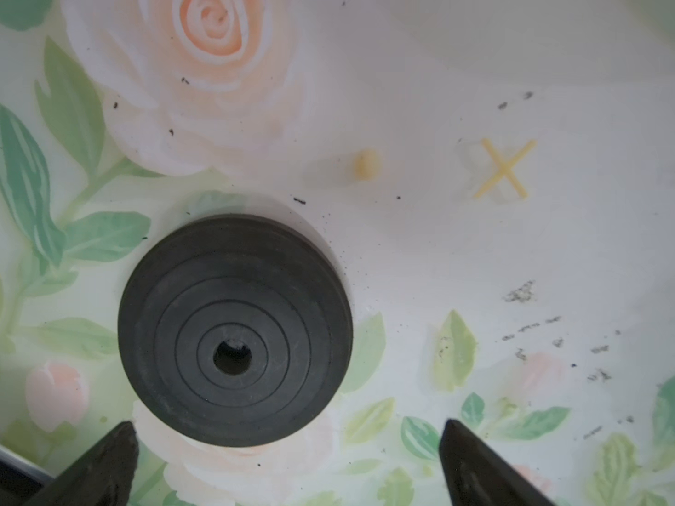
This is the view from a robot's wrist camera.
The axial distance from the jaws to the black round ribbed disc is 5.0 centimetres.
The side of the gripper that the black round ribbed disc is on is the left.
